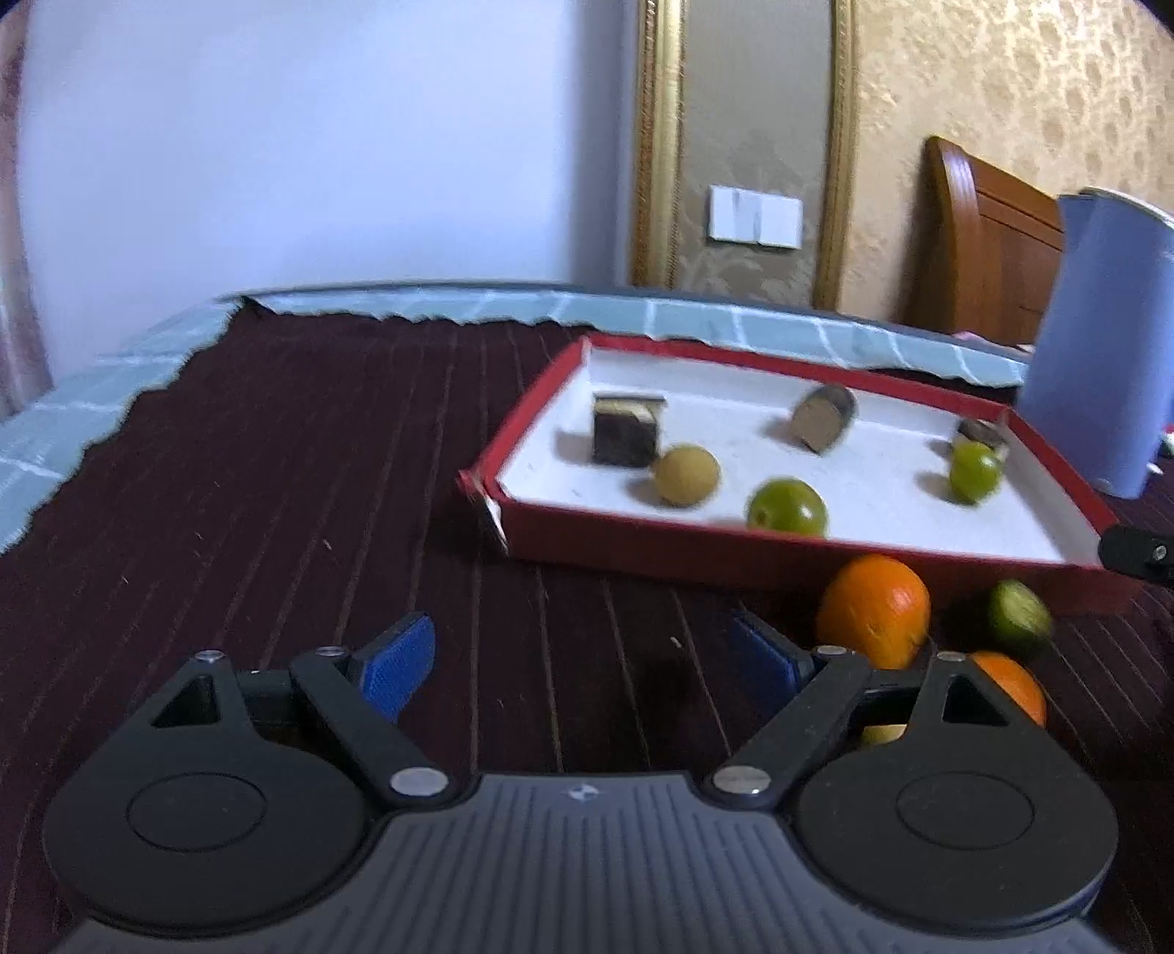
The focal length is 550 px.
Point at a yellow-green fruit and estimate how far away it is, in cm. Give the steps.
Location: (687, 472)
Endpoints: (659, 494), (712, 455)
Apparent size = sqrt((712 - 659)**2 + (494 - 455)**2) = 66 px
Physical size ~ 2.9 cm
Depth = focal length * physical size / apparent size = 550 * 2.9 / 66 = 24.2 cm
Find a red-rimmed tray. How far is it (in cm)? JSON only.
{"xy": [735, 419], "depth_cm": 32.7}
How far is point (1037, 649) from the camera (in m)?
0.149
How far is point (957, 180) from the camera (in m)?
0.775
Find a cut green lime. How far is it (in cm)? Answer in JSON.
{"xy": [1021, 621], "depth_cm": 15.3}
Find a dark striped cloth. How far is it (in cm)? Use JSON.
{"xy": [271, 508], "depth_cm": 24.0}
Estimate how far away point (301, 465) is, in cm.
27.4
